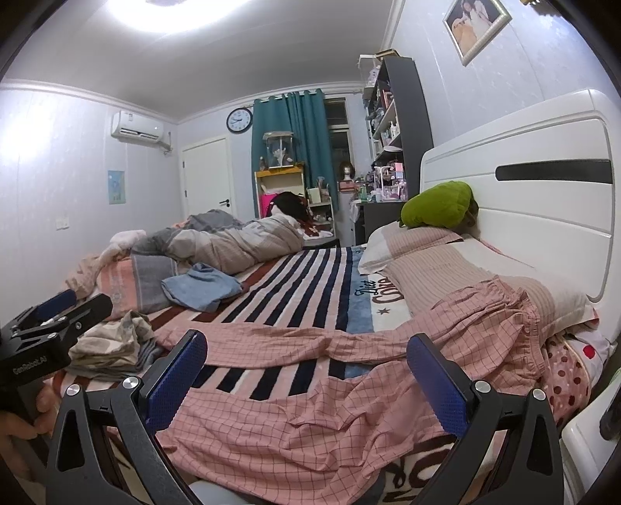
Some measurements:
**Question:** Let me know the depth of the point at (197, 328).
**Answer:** 61.6 cm

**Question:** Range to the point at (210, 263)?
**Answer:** 101.0 cm

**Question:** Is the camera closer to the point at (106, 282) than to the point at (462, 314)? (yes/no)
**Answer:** no

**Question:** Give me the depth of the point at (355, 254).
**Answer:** 134.7 cm

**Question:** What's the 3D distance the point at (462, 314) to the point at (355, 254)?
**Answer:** 99.7 cm

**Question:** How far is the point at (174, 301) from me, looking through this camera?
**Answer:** 79.0 cm

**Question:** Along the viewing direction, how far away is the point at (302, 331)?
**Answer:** 54.9 cm

